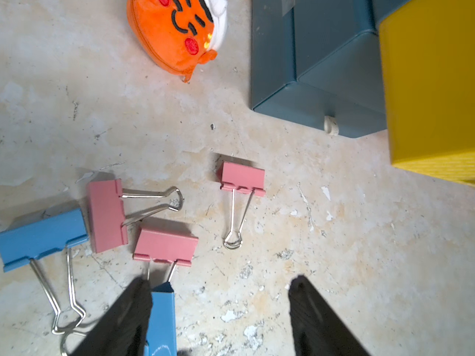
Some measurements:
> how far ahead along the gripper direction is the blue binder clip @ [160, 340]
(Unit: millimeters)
45 mm.
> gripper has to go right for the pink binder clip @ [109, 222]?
No.
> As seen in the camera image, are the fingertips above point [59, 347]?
Yes.
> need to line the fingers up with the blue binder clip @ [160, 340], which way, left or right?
Left.
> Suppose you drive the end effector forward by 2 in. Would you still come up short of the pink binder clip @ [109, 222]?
Yes.
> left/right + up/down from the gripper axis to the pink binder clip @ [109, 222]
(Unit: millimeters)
Left by 91 mm, down by 49 mm.
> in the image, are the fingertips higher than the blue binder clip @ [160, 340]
Yes.
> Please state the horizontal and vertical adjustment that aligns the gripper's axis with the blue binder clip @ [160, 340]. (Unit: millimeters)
Left by 50 mm, down by 123 mm.
